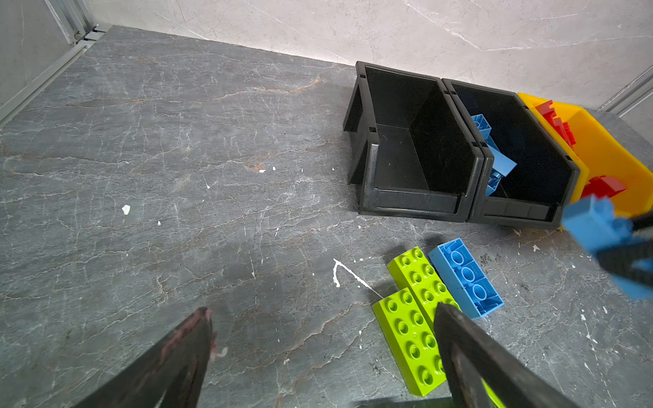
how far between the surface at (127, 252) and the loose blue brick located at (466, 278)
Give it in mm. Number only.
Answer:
304
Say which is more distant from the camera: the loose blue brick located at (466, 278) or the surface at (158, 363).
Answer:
loose blue brick located at (466, 278)
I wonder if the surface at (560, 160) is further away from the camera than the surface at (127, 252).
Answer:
Yes
